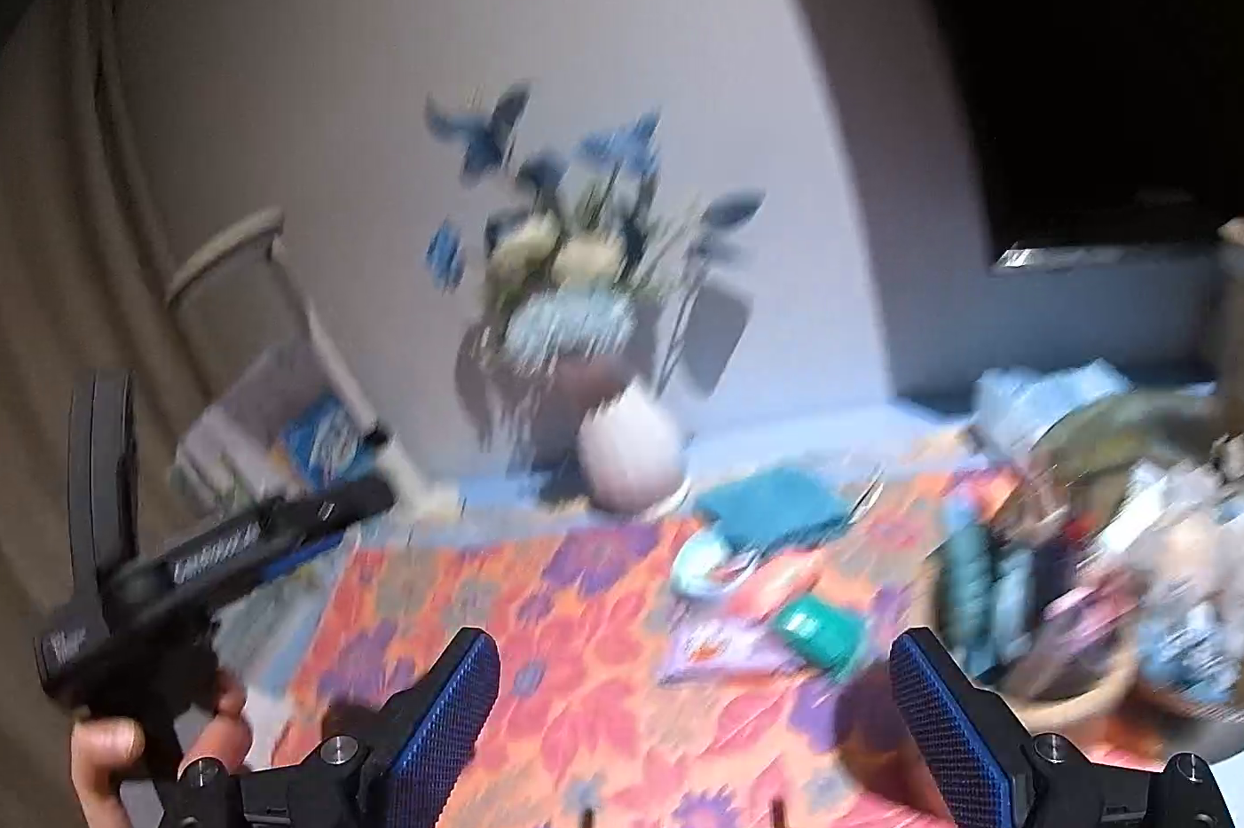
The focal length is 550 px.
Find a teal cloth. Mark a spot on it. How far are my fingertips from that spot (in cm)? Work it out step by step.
Where the fingertips would meet: at (695, 637), depth ≈ 12.9 cm
Teal cloth: at (770, 511), depth ≈ 40.2 cm
Forward = object depth − fingertip depth = 40.2 − 12.9 = 27.3 cm
Right of the fingertips ≈ 5.8 cm
Down from the fingertips ≈ -1.8 cm
Distance = √(forward² + right² + down²) = √(27.3² + 5.8² + (-1.8)²) = 28.0 cm
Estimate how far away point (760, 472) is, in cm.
47.5
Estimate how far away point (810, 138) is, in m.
0.40
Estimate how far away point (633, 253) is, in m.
0.42
